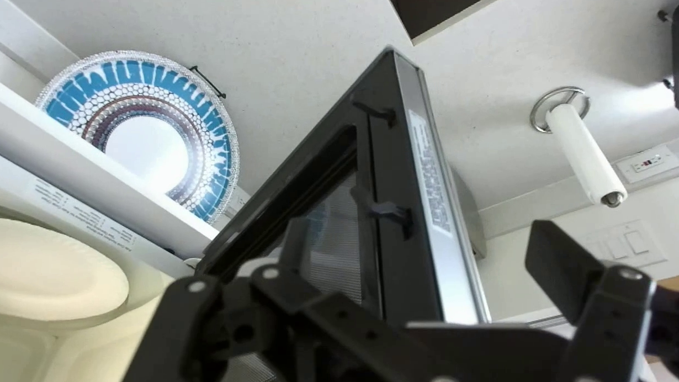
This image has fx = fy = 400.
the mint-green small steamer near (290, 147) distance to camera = not found
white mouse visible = no
farther from viewpoint the spot at pixel (162, 123) vs the spot at pixel (333, 339) = the spot at pixel (162, 123)
measured depth of the spot at pixel (32, 295) = 512 millimeters
microwave pixel = (85, 347)
